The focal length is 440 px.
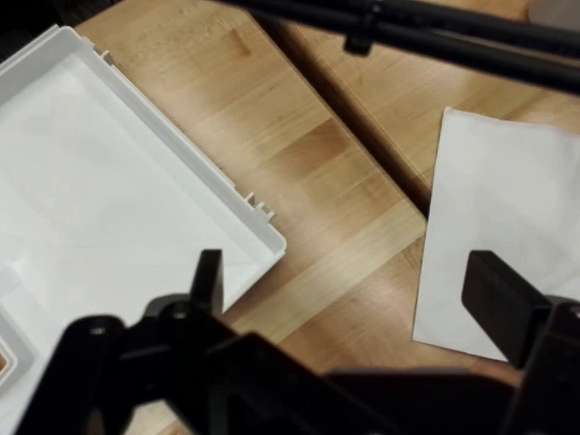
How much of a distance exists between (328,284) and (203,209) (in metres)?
0.101

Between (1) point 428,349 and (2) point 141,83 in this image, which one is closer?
(1) point 428,349

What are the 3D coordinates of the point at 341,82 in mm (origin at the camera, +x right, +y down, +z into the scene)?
(39, -104, 344)

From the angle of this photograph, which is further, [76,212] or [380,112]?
[380,112]

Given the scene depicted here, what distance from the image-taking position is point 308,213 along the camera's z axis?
0.312 m

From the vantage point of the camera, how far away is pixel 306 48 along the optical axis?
0.354 m

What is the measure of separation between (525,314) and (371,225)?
0.606 ft

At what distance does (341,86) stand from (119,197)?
0.185 m

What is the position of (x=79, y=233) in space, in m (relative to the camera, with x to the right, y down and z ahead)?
(-0.146, 0.011, 0.300)

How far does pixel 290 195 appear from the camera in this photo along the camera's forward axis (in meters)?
0.316

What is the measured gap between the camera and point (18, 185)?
308 millimetres

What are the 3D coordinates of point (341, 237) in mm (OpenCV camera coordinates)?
(35, 14, 308)

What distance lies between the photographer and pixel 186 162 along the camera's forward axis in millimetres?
314

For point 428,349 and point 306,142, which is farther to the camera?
point 306,142

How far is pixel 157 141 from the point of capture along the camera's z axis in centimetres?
32.1

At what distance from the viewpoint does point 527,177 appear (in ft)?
1.064

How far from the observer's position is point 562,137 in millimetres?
334

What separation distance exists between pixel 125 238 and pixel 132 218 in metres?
0.015

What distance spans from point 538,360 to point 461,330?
0.700 ft

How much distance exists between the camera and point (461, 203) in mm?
317

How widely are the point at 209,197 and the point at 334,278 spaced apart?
103mm
